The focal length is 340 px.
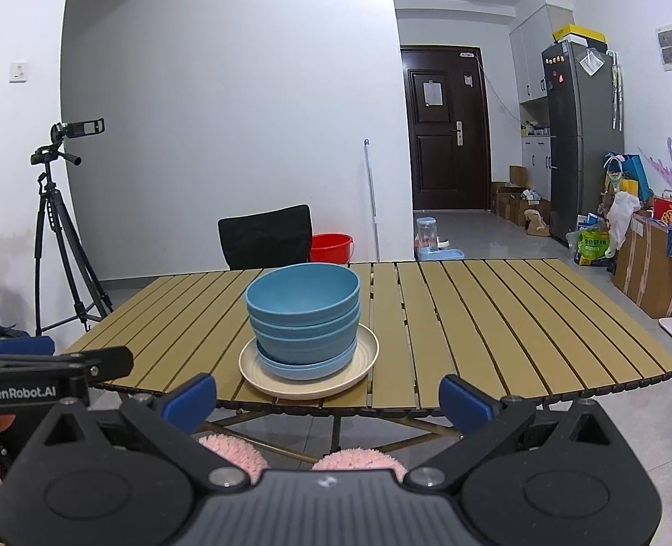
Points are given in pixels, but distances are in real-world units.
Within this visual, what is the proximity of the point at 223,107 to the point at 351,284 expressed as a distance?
1.96m

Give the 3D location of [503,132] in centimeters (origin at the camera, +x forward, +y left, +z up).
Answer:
(372.8, -213.9, 183.5)

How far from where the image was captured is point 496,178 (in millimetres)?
3954

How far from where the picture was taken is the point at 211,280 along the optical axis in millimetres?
892

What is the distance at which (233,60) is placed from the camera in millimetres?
1796

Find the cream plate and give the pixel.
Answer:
[365,359]

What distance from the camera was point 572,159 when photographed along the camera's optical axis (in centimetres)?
220.2

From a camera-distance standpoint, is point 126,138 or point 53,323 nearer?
point 53,323

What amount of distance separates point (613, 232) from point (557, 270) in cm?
144.0

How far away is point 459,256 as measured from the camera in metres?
2.06

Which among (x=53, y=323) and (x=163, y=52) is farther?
(x=163, y=52)

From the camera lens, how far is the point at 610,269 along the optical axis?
1891mm

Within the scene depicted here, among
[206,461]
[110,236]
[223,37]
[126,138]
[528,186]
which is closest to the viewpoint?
[206,461]

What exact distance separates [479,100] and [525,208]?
1.56m

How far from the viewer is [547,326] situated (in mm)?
504

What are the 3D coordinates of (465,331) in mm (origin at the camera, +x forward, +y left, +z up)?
(528, -214, -94)

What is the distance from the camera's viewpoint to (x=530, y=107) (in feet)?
11.22

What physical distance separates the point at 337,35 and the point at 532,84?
2748mm
